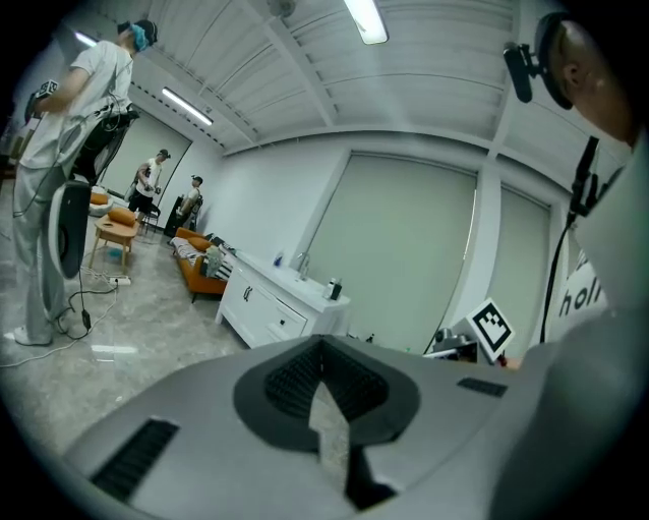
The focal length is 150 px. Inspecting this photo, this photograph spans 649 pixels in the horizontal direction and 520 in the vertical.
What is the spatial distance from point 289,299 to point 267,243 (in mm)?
1133

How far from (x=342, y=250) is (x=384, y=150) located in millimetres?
1397

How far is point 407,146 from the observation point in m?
1.391

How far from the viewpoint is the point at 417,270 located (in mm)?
1284

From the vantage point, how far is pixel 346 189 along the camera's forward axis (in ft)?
5.863

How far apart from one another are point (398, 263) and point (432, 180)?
1004 millimetres

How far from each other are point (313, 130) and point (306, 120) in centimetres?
31.2

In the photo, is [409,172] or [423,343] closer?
[423,343]

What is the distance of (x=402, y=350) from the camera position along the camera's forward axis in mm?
1190

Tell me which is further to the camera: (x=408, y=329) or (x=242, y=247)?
(x=242, y=247)

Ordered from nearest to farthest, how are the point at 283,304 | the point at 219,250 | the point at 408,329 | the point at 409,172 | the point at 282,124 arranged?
the point at 283,304
the point at 408,329
the point at 409,172
the point at 219,250
the point at 282,124

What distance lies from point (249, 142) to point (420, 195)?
3668 millimetres

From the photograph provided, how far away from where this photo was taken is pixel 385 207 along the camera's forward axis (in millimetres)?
1535

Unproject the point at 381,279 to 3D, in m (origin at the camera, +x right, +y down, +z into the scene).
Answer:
(0.548, 0.185, 1.409)

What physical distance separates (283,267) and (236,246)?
1134mm

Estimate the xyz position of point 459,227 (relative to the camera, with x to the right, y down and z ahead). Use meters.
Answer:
(1.280, -0.310, 1.174)

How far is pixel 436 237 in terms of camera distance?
1.257 metres

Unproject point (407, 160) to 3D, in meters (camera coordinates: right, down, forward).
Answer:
(0.989, -1.192, 1.519)

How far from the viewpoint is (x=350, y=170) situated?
1.827 metres

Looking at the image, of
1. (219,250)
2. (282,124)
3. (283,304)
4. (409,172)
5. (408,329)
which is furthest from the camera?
(282,124)

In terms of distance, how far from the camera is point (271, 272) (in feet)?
3.745

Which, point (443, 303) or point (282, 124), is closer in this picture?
point (443, 303)

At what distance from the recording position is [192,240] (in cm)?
210.5
